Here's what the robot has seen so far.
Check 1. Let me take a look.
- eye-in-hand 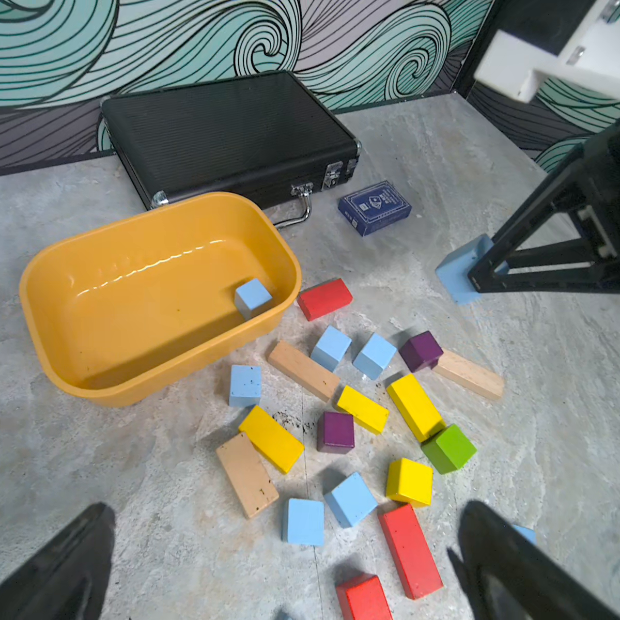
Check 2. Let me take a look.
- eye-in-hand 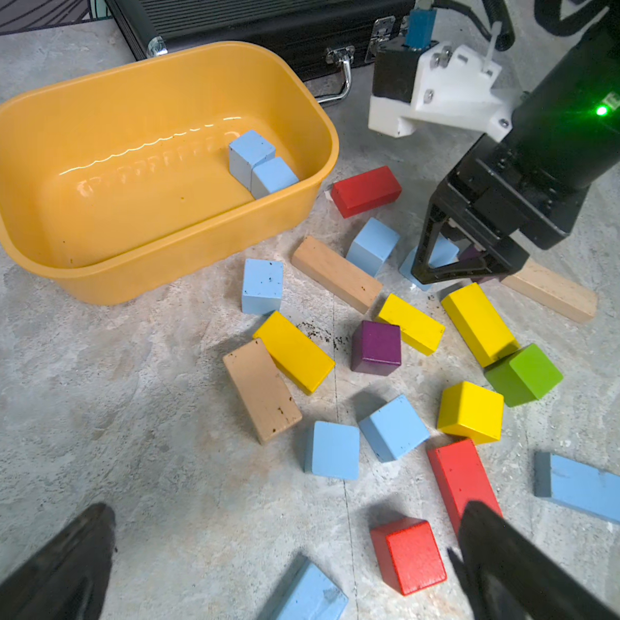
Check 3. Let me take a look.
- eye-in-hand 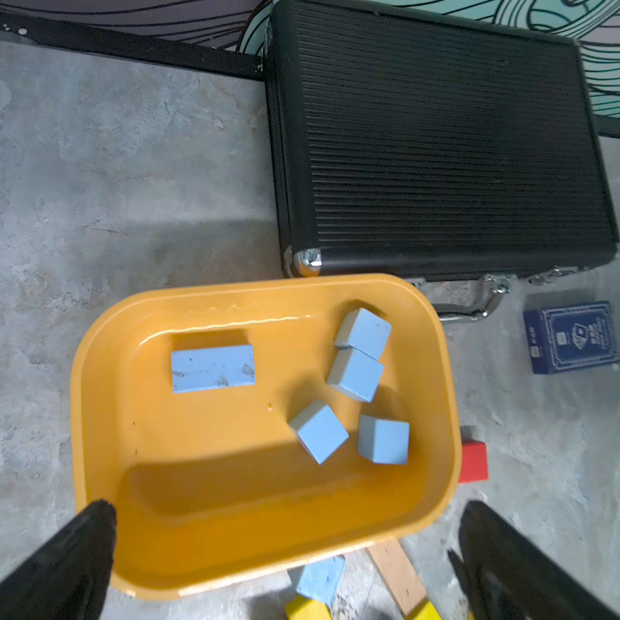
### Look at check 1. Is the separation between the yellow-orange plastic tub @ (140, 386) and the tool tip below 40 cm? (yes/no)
yes

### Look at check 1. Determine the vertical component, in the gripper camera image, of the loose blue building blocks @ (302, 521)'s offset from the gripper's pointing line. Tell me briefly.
I'd say 17.8 cm down.

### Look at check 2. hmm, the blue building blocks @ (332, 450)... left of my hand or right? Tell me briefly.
Looks like right.

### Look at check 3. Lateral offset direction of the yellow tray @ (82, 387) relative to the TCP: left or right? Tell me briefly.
It's left for the yellow tray @ (82, 387).

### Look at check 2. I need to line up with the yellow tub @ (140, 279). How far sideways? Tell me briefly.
Roughly 10.2 cm left.

